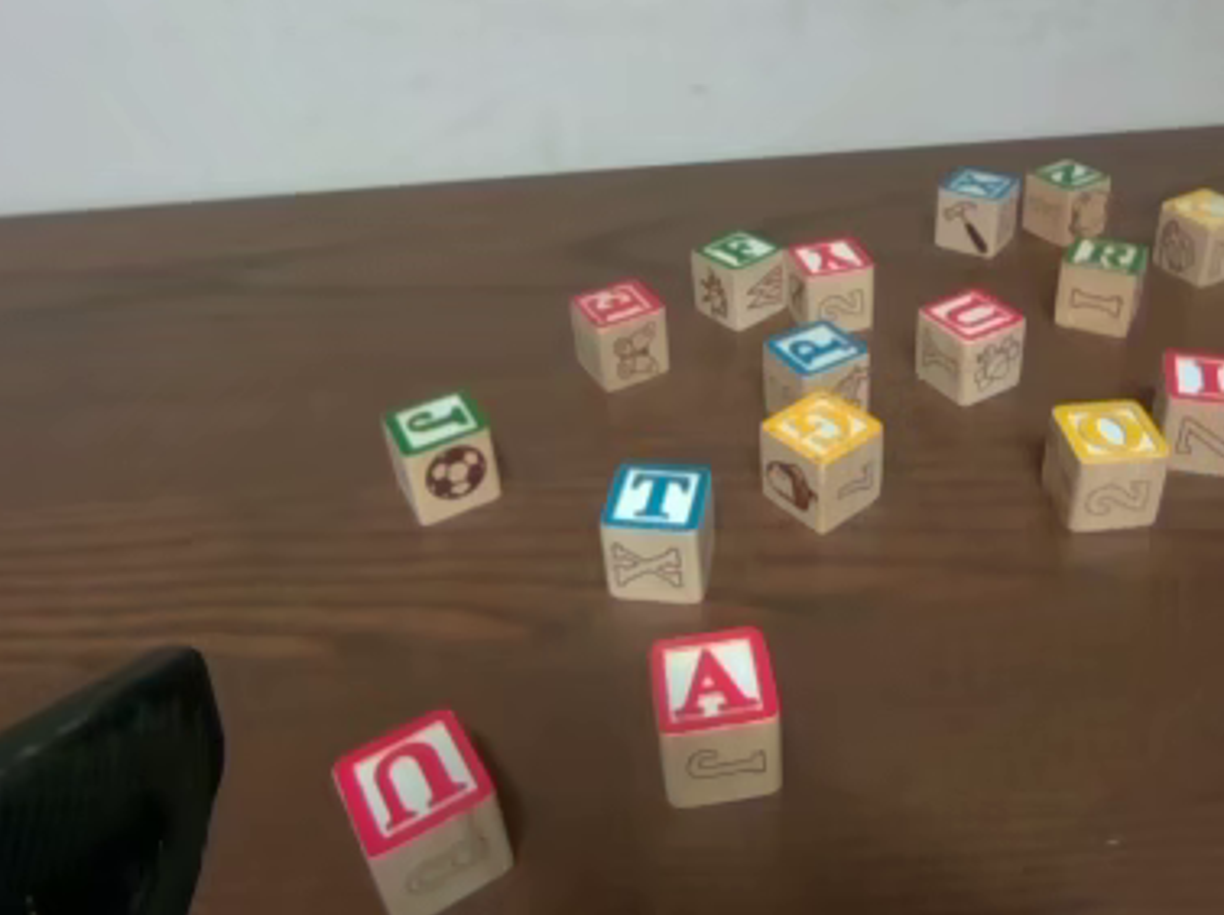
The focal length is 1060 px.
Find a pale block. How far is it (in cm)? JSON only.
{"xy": [439, 442], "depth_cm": 35.1}
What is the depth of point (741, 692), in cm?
25.9
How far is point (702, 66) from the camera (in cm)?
59.1
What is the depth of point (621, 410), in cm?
41.4
